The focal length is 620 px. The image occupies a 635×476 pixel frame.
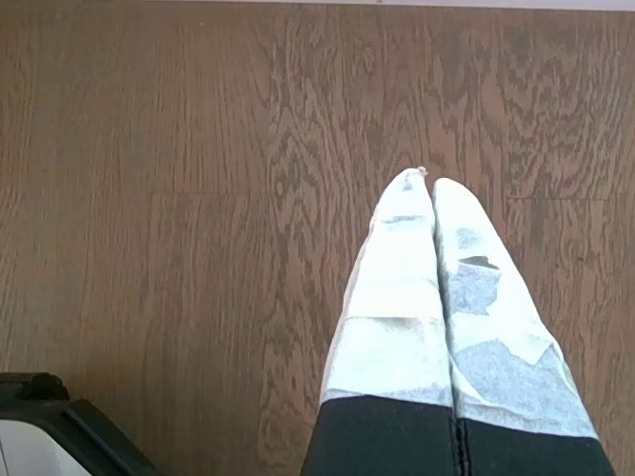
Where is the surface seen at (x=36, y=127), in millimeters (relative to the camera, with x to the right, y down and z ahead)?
(-302, -121, 693)

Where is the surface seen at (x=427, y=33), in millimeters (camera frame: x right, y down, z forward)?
(123, -225, 668)

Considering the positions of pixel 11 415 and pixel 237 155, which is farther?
pixel 237 155

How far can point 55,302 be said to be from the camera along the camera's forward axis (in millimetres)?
669

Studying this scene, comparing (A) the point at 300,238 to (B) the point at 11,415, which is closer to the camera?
(B) the point at 11,415

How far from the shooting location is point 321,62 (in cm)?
67.5

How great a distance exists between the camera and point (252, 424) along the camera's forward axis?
2.089 feet

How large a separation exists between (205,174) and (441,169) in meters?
0.25

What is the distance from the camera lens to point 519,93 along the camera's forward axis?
652 millimetres

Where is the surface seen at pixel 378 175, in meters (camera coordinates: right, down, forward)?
(0.067, -0.067, 0.658)

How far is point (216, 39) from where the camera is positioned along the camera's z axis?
0.69 meters

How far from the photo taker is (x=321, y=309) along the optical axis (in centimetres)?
64.4

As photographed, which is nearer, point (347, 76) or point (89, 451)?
point (89, 451)

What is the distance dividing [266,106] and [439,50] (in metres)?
0.20

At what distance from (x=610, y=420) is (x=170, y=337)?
1.508ft

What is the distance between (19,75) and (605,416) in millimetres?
724

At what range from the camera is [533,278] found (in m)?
0.63

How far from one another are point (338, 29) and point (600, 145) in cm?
31.2

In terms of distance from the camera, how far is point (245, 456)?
0.63m

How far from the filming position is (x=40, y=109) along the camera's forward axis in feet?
2.28

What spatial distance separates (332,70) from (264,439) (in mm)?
395
